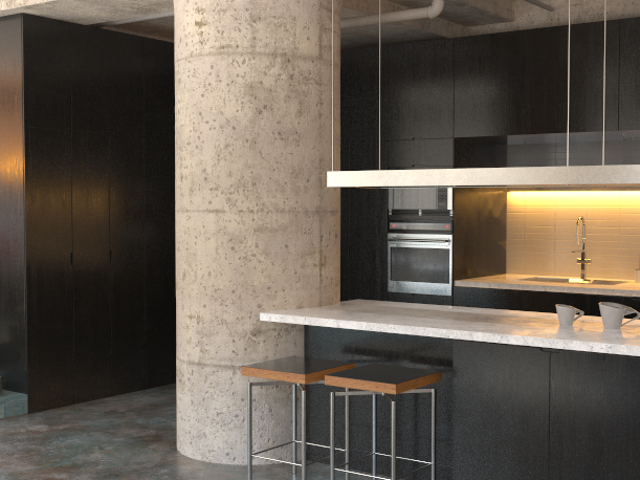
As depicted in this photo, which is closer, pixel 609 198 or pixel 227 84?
pixel 227 84

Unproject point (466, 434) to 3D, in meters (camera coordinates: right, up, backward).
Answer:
(0.75, -1.00, -4.72)

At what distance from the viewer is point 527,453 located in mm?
4514

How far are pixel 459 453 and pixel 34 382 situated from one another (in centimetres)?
384

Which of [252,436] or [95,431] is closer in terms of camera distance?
[252,436]

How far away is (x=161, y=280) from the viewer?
8.26m

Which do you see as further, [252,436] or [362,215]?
[362,215]

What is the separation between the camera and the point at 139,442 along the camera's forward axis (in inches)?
249

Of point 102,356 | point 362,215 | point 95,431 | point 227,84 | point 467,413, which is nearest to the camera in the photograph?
point 467,413

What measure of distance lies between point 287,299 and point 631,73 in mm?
3234

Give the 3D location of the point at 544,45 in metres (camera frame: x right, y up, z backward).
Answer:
(1.79, 1.55, -7.32)

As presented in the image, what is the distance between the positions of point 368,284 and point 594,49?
2.88 metres

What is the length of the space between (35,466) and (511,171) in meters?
3.38

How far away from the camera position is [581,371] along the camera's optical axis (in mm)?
4325

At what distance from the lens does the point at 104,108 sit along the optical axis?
7.74 m

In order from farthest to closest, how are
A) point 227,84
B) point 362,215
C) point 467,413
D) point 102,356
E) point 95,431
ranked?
point 362,215 > point 102,356 > point 95,431 > point 227,84 > point 467,413

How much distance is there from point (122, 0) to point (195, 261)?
6.81 ft

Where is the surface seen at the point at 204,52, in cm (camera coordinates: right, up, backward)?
(-70, 114, -574)

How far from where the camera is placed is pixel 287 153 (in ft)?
18.7

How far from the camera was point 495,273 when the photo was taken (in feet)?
28.0

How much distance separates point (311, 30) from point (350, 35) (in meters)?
2.88

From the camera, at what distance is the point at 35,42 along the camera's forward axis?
7.22 metres

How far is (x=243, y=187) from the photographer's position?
5.68m
